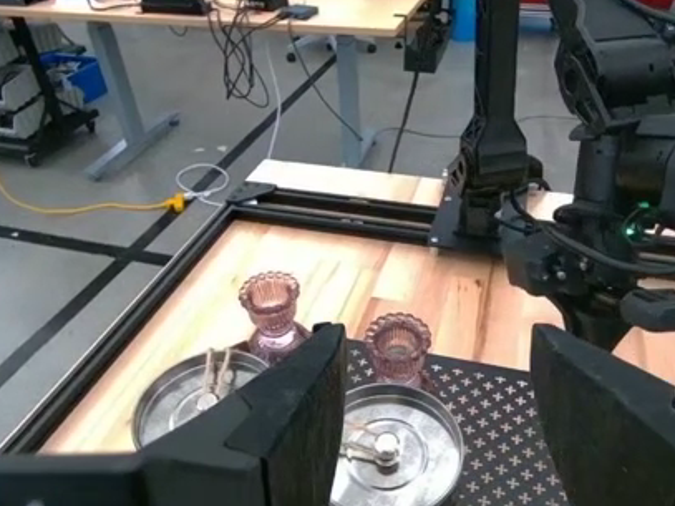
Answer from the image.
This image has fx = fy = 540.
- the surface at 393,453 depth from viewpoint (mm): 255
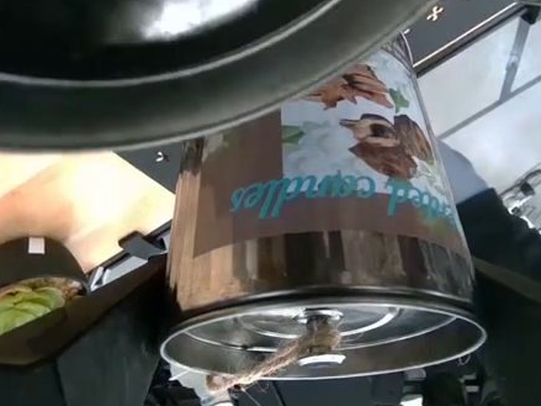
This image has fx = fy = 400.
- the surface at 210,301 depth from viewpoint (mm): 77
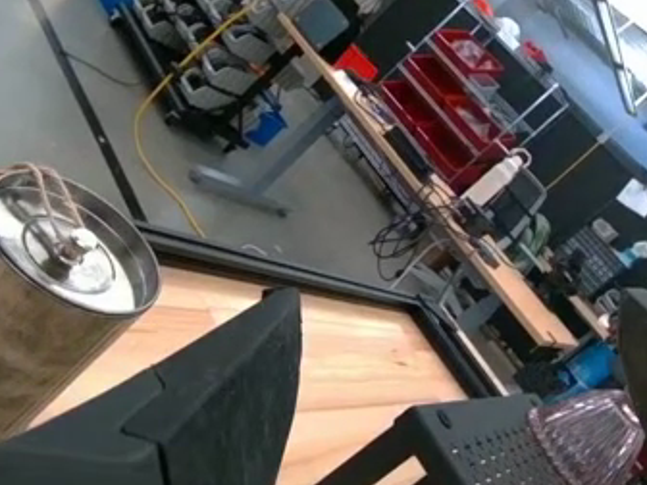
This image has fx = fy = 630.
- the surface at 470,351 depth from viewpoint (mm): 923
